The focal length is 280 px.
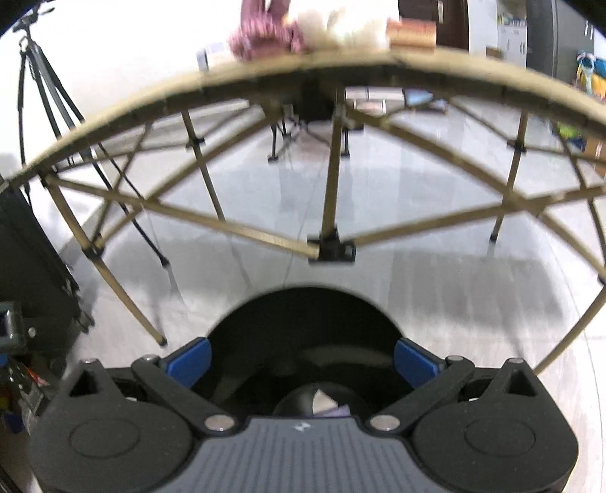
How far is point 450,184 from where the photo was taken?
2.889ft

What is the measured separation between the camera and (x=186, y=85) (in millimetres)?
123

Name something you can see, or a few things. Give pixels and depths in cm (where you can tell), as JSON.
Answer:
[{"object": "black trash bin", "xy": [303, 322], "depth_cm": 34.2}, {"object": "brown box", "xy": [412, 34]}, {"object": "tripod", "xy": [41, 87]}]

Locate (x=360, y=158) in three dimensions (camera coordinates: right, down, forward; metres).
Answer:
(0.228, -0.468, 1.060)

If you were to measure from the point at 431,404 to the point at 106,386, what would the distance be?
9.1 centimetres

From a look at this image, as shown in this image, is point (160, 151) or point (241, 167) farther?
point (160, 151)

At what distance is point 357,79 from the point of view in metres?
0.11

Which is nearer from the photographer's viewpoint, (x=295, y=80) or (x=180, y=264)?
(x=295, y=80)

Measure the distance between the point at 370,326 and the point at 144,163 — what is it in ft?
5.87

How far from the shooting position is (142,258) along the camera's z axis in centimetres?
82.2

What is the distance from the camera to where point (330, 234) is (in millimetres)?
285

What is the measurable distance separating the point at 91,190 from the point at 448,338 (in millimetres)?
654

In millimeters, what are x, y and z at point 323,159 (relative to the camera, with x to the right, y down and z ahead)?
(79, -470, 1090)

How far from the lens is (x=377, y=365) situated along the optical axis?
12.98 inches

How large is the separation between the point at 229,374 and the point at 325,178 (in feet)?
2.72

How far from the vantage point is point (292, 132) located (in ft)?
4.40

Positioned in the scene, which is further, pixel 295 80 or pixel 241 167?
pixel 241 167

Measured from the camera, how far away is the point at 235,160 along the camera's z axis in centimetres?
120.9
